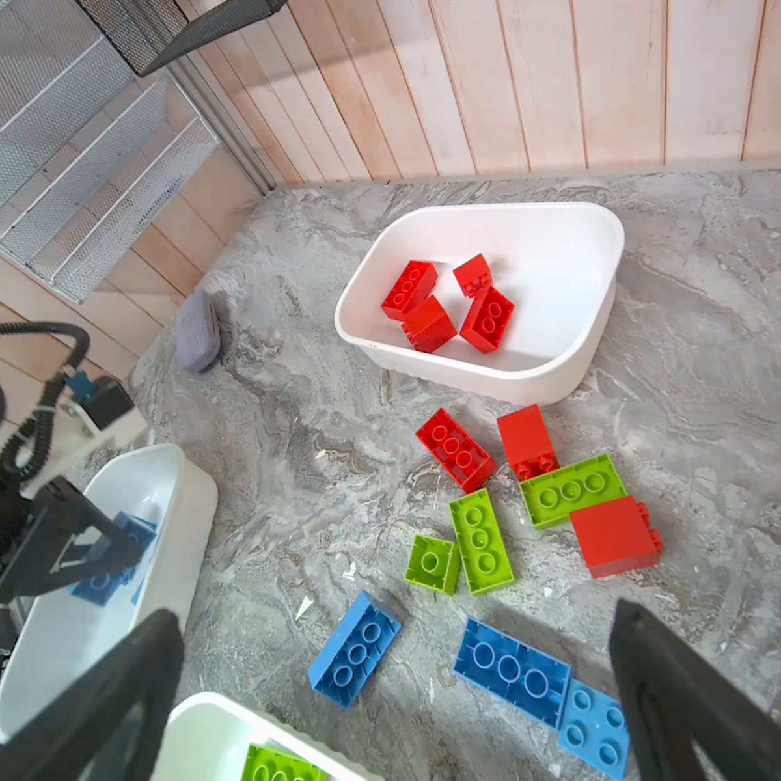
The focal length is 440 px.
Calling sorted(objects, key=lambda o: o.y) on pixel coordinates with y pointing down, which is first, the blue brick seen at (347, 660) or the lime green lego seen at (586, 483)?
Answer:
The lime green lego
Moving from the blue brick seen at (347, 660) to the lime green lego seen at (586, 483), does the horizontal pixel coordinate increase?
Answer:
Yes
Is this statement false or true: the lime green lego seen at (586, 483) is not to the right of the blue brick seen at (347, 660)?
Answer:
False
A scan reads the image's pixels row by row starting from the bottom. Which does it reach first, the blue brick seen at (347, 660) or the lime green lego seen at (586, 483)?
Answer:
The blue brick
